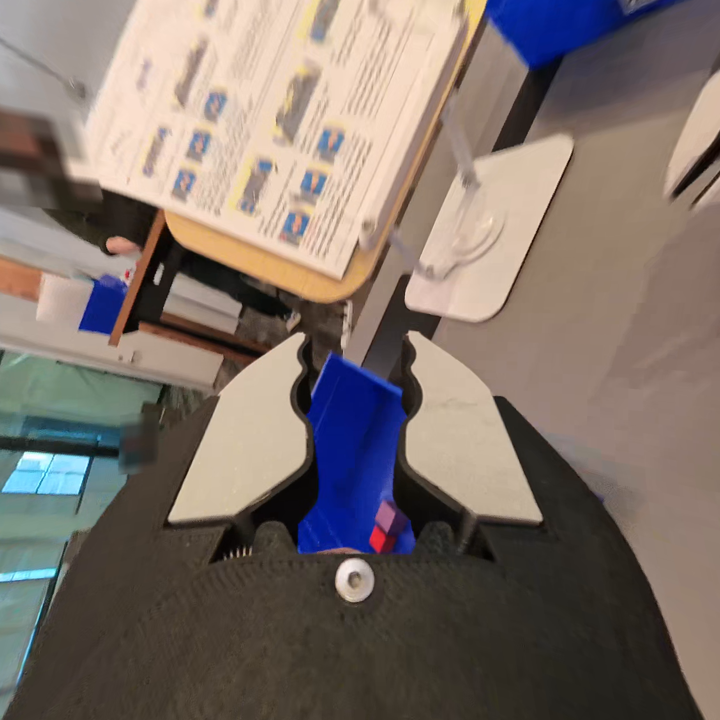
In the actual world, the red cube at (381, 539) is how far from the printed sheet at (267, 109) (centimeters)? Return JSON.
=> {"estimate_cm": 47.0}
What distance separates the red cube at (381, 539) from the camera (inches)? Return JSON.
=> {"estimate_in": 14.2}
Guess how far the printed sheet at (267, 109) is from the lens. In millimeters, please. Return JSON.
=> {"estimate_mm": 310}
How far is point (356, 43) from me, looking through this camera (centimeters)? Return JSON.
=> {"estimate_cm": 29.6}
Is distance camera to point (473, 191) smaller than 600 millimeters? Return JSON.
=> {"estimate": true}
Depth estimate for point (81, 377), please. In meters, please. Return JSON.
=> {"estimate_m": 4.033}
